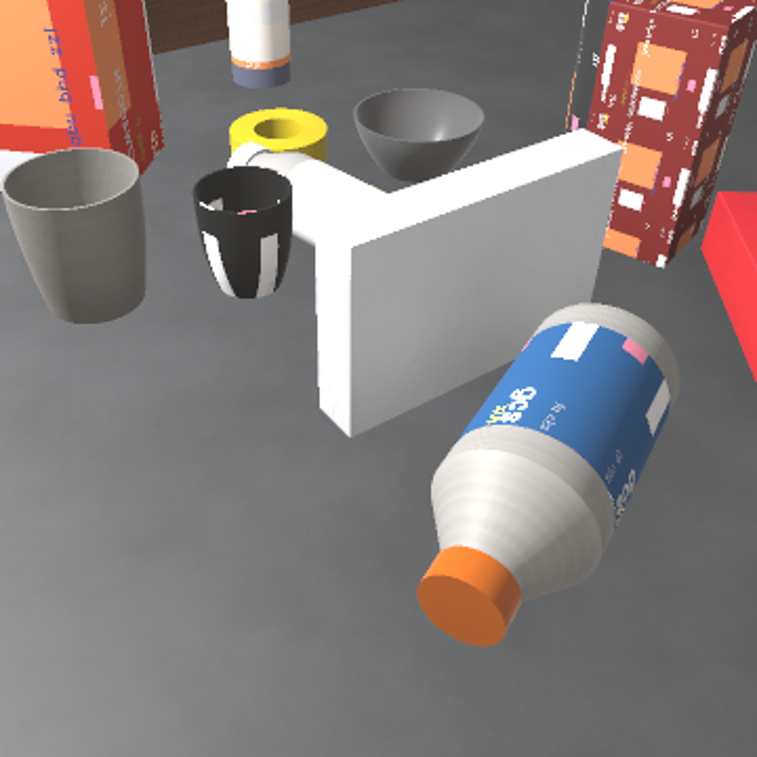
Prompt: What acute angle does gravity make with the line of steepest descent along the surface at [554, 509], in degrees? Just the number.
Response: 44

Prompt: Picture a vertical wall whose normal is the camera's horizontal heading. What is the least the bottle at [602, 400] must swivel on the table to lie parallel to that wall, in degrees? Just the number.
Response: 61

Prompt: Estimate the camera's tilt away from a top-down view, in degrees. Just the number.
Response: 50

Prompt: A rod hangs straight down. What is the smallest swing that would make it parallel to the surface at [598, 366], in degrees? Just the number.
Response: 80

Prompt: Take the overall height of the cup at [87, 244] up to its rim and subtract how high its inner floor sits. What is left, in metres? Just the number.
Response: 0.06

